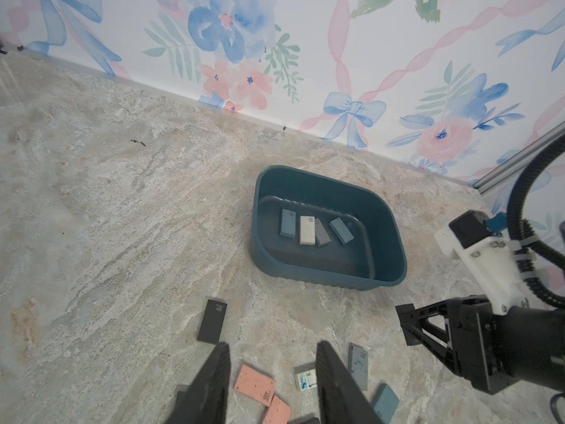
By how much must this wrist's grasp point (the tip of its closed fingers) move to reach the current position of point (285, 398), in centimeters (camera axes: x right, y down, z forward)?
(0.7, 15.3, 18.2)

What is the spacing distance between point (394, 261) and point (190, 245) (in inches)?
12.35

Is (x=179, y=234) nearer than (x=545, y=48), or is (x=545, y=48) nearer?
(x=179, y=234)

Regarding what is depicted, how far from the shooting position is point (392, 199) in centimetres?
54.9

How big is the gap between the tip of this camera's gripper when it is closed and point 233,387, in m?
0.221

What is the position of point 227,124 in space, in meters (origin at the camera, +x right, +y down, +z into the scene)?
(-0.111, -0.164, 0.479)

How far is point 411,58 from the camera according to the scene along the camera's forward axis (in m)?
0.475

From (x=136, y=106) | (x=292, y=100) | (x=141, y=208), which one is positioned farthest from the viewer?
(x=292, y=100)

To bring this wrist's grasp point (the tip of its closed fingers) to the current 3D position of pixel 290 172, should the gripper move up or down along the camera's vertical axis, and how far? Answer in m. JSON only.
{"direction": "up", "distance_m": 0.111}

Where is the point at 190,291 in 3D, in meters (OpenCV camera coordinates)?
(-0.117, 0.095, 0.298)

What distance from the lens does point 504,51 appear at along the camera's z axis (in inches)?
18.67

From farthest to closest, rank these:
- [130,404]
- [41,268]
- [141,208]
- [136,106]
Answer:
[136,106]
[141,208]
[41,268]
[130,404]

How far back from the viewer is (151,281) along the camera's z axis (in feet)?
0.943

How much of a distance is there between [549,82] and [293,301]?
68.6 cm

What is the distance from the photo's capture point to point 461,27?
0.440 meters

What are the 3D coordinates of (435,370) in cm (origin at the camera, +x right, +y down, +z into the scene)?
(23.3, 22.6, 36.7)

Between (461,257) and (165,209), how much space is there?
14.51 inches

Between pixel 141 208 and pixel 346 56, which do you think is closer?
pixel 141 208

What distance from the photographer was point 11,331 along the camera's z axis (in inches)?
8.72

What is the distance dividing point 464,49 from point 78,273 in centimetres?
71.0

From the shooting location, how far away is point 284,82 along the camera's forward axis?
0.496 m

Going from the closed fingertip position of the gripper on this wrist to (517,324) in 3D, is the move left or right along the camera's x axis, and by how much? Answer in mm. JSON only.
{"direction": "right", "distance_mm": 203}

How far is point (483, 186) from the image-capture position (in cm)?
74.4

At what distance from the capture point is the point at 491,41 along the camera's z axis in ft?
1.506

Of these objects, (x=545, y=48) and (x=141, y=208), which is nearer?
(x=141, y=208)

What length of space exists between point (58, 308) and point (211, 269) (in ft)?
0.535

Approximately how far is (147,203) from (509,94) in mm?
756
